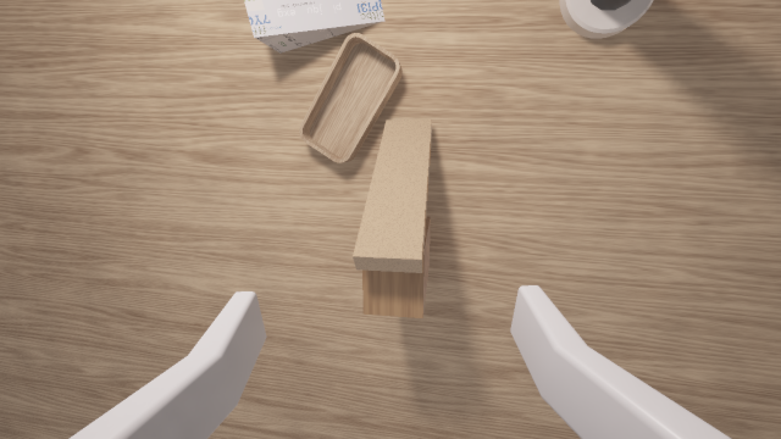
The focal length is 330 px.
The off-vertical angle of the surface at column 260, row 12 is 67°.
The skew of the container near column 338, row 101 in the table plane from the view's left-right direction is 58°.
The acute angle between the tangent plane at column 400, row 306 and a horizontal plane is 0°.
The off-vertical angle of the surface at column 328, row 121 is 90°.
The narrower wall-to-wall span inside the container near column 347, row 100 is 0.07 metres.
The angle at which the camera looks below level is 75°.
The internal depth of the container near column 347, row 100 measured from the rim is 0.02 metres.
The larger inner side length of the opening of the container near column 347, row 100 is 0.14 metres.
